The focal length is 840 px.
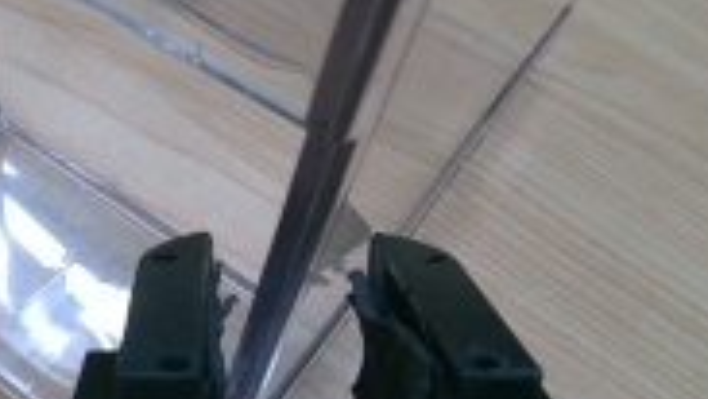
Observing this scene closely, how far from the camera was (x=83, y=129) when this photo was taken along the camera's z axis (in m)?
0.164

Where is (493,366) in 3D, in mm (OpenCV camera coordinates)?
(12, 15, 76)

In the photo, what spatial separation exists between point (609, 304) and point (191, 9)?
0.114 metres

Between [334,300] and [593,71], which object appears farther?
[593,71]

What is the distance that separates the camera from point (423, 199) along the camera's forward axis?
17.8 centimetres

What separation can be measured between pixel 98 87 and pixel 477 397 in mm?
126

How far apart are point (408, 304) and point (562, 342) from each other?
0.084 m

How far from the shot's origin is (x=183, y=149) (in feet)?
0.553

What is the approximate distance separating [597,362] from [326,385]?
0.174 feet

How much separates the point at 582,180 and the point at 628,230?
1.5cm

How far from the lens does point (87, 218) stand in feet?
0.495

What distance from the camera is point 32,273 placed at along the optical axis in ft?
0.460

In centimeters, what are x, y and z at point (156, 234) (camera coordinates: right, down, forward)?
(-3.7, 0.7, 15.4)

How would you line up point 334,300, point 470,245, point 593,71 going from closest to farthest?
point 334,300 < point 470,245 < point 593,71

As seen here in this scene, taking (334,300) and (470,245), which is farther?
(470,245)

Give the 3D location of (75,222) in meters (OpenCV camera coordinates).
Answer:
(-0.051, 0.004, 0.150)

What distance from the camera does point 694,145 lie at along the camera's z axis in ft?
0.701

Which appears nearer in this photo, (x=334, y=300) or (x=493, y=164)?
(x=334, y=300)

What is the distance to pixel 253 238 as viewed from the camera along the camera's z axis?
0.522ft

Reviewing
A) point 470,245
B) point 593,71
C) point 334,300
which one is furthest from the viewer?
point 593,71

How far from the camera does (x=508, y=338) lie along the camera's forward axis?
0.079m

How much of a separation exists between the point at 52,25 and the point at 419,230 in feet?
0.302

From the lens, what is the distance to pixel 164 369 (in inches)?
2.81
